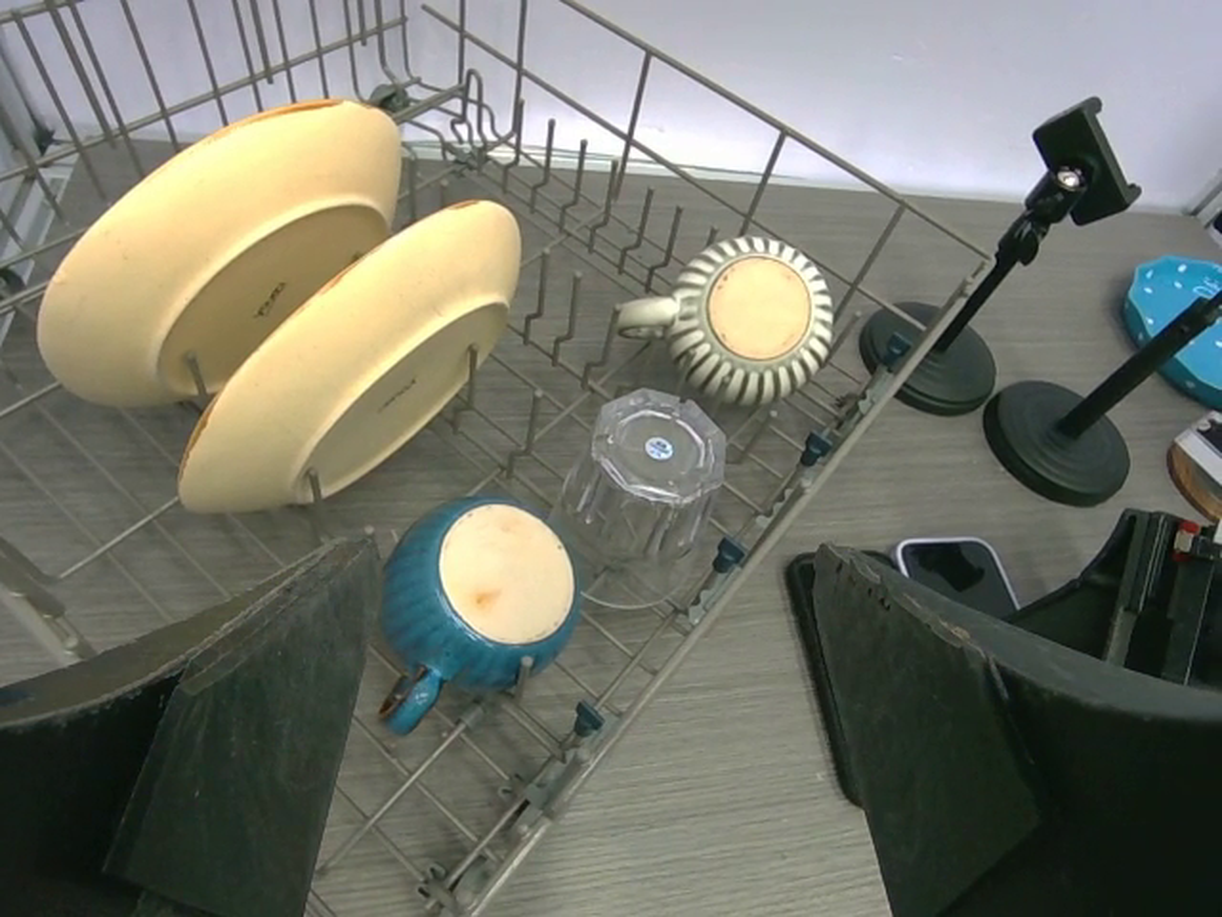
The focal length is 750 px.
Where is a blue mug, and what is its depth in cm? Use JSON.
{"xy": [482, 597], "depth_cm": 30.1}
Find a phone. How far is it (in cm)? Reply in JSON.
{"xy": [961, 568], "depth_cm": 48.8}
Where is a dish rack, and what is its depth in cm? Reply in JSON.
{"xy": [440, 810], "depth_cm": 36.0}
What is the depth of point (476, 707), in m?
0.357
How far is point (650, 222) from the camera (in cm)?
64.1
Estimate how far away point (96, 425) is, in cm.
43.6
